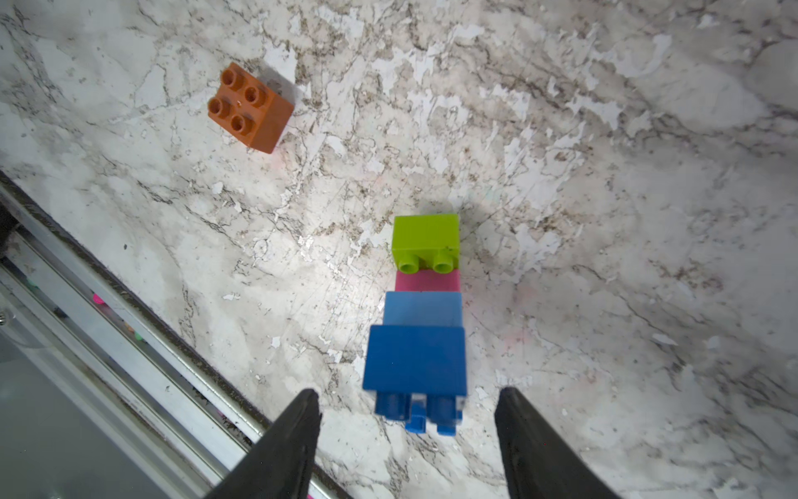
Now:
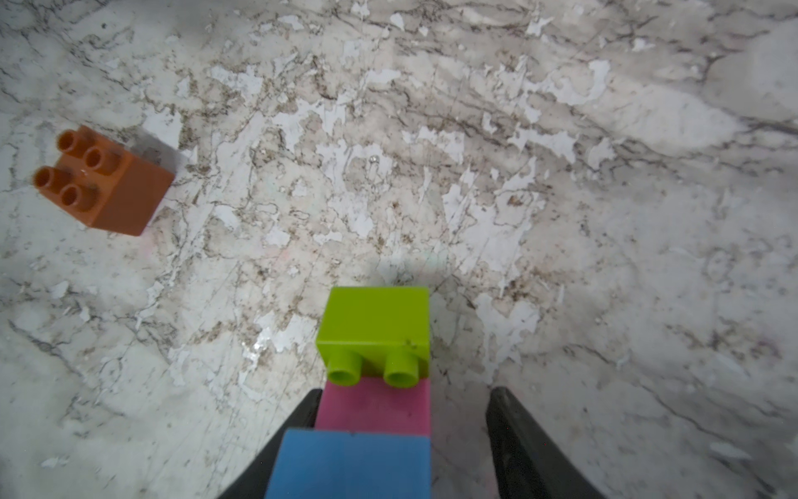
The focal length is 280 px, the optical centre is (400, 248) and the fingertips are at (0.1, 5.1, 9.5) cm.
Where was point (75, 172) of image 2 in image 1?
[233, 103]
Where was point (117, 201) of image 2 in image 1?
[264, 128]
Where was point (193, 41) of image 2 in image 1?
out of view
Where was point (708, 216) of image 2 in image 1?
[709, 185]
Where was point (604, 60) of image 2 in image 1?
[668, 34]
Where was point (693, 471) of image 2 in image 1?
[636, 347]
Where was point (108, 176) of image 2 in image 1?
[257, 108]
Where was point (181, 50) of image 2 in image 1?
out of view
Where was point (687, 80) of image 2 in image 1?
[736, 63]
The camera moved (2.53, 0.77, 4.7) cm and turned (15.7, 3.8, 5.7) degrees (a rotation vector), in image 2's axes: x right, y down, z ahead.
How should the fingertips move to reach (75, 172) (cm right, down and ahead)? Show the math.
In image 1: (233, 103)
Lens distortion: small
With the camera's turn undone = (233, 103) rotated by (-15.7, -3.8, -5.7) degrees = (214, 203)
Parallax in x = 214 - 75 = 139 px
Pixels from centre = 214 - 400 = -186 px
Depth = (focal length * move right - pixels from centre * move ahead) / parallax = (280 * 2.53 - (-186) * 4.7) / 139 = (708.4 - (-874.2)) / 139 = 1582.6 / 139 = 11.4 cm
Right of the camera: about -13.3 cm
Down from the camera: about -2.9 cm
From the fingertips = (right, down, depth) - fingertips = (-13.3, -2.9, 11.4) - (0.1, 5.1, 9.5) = (-13.4, -8.0, 1.9) cm
Between the fingers? no
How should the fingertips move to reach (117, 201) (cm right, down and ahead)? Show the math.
In image 1: (264, 128)
Lens distortion: small
With the camera's turn undone = (264, 128) rotated by (-15.7, -3.8, -5.7) degrees = (243, 223)
Parallax in x = 243 - 117 = 126 px
Pixels from centre = 243 - 400 = -157 px
Depth = (focal length * move right - pixels from centre * move ahead) / parallax = (280 * 2.53 - (-157) * 4.7) / 126 = (708.4 - (-737.9)) / 126 = 1446.3 / 126 = 11.5 cm
Right of the camera: about -11.7 cm
Down from the camera: about -1.8 cm
From the fingertips = (right, down, depth) - fingertips = (-11.7, -1.8, 11.5) - (0.1, 5.1, 9.5) = (-11.8, -6.9, 2.0) cm
Between the fingers? no
